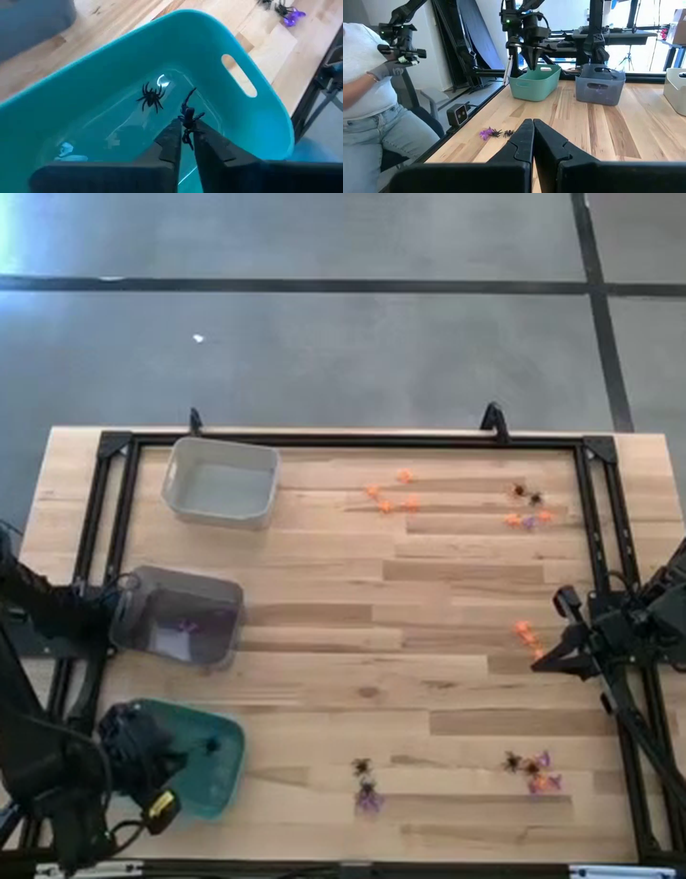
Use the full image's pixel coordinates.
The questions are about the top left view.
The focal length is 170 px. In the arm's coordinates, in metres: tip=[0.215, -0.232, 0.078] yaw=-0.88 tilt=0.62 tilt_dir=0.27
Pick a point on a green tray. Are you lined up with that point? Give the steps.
Green tray: at (257, 115)
Spot straight below the gripper: (160, 131)
Offset right in the image ≈ 0.079 m
Offset up in the image ≈ 0.012 m
Image right, in the arm's axes = (cos(yaw), sin(yaw)) = (cos(-0.88), sin(-0.88)) = (0.637, -0.771)
Image up, in the arm's axes = (-sin(yaw), cos(yaw)) = (0.771, 0.637)
Move = offset right · image right + offset up · image up = 0.079 · (0.637, -0.771) + 0.012 · (0.771, 0.637) = (0.060, -0.053) m
New position = tip + move = (0.215, -0.232) + (0.060, -0.053) = (0.275, -0.285) m
Distance to move = √(0.060² + (-0.053)²) = 0.080 m
Lined up (within 0.02 m)? 0.080 ≥ 0.02, so no
